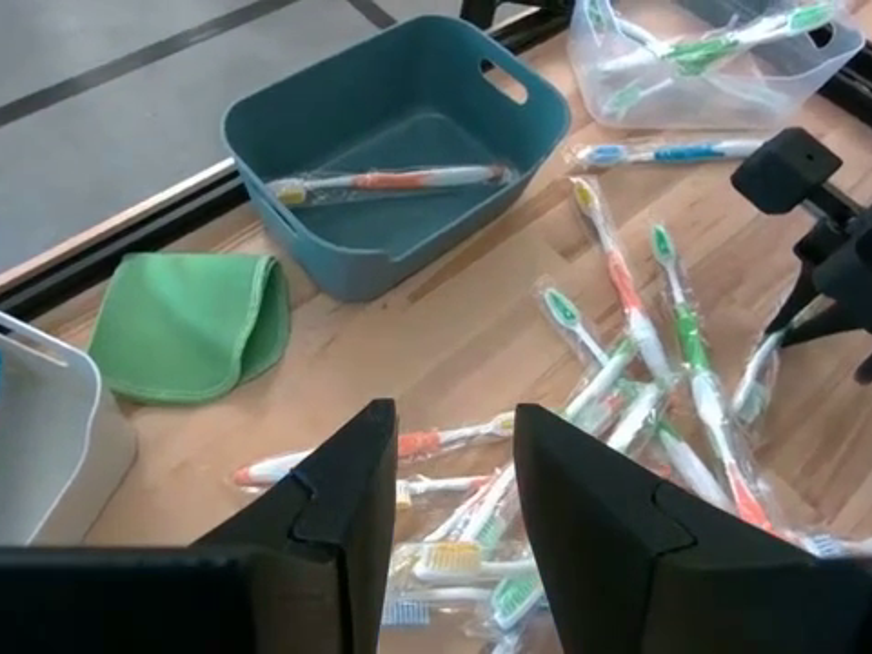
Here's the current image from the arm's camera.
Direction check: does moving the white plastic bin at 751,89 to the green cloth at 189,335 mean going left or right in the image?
Left.
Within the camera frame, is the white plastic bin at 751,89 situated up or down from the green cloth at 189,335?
Up.
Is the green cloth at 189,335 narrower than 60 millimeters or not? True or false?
False.
